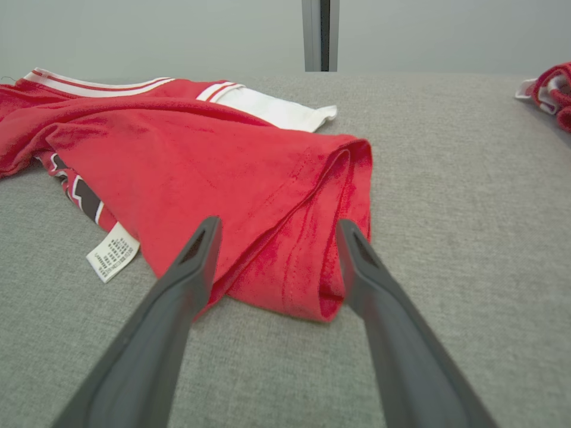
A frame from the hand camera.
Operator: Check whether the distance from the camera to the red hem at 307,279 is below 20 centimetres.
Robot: yes
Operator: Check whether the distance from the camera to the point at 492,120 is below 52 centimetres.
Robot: yes
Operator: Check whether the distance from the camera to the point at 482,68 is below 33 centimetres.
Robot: no
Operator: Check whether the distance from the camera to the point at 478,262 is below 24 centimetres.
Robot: yes
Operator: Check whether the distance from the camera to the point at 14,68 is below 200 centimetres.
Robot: yes
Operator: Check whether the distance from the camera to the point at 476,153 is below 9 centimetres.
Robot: no
